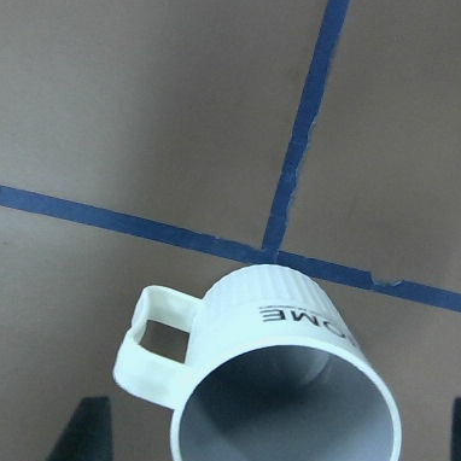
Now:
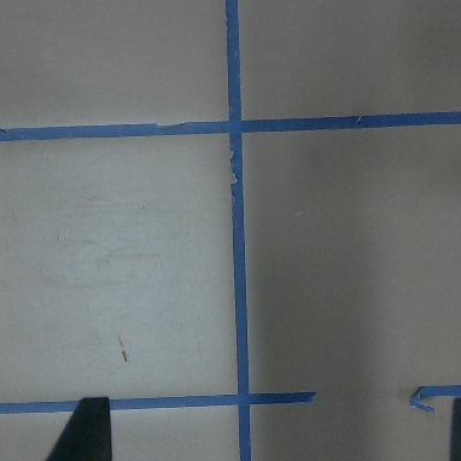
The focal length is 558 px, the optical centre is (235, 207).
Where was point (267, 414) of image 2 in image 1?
out of view
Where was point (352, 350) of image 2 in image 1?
out of view
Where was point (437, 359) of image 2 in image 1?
out of view
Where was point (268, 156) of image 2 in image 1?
out of view
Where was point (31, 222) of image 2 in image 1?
out of view
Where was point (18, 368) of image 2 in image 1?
out of view
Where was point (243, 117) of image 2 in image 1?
out of view
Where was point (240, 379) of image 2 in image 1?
out of view
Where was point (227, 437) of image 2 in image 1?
out of view
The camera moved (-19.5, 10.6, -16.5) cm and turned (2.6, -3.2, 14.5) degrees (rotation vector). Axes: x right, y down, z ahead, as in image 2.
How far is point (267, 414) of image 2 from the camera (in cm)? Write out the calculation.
Match in image 1: out of view, so can't triangulate
Estimated depth ≈ 49.5 cm
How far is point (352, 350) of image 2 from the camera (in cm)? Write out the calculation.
Match in image 1: out of view, so can't triangulate
Estimated depth ≈ 48.6 cm
